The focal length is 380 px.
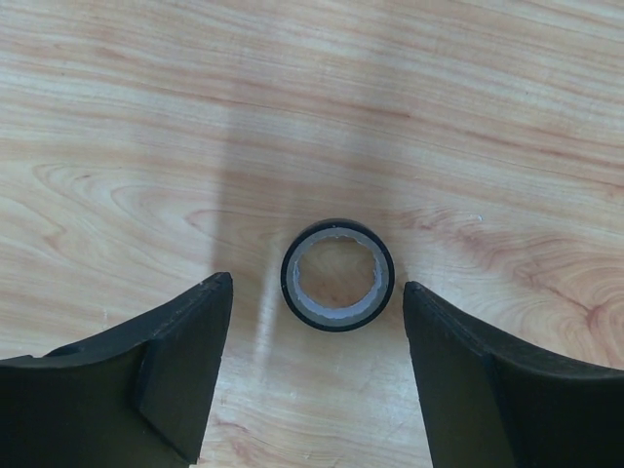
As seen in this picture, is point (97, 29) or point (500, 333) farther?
point (97, 29)

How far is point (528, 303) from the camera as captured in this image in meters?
0.154

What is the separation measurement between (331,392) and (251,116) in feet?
0.383

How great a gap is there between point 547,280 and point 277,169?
4.60 inches

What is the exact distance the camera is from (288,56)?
141 mm

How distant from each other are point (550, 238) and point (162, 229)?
154 millimetres

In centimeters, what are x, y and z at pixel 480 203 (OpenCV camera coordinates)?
(6.3, -1.3, 14.8)

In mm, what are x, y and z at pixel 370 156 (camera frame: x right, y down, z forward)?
(20, -31, 146)

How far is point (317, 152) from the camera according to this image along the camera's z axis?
14.6 cm

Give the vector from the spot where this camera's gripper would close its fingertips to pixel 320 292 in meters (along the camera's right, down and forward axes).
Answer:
(0.002, 0.003, 0.004)

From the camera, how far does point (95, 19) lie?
140 millimetres

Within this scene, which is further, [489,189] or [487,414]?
[489,189]

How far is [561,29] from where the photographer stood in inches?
5.46

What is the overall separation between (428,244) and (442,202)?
0.017 m

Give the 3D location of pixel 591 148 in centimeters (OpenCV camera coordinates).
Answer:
(10.5, -3.4, 14.5)

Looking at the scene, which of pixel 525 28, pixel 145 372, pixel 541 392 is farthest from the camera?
pixel 525 28

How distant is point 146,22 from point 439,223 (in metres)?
0.134

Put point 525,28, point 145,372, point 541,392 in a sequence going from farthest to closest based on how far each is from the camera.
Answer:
point 525,28 → point 145,372 → point 541,392

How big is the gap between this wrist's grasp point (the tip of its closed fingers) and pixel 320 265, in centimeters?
0.8

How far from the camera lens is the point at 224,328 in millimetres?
137

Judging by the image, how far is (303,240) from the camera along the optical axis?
14.2 centimetres

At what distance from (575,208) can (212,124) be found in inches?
5.72

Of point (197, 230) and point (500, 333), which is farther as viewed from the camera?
point (197, 230)

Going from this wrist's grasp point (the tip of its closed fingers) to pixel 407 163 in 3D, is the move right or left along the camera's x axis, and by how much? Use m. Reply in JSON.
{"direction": "right", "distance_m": 0.035}

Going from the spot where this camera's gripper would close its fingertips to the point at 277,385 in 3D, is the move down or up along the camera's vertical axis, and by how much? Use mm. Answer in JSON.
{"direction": "down", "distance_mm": 44}

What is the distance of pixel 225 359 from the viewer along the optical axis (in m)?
0.159

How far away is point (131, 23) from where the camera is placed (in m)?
0.140
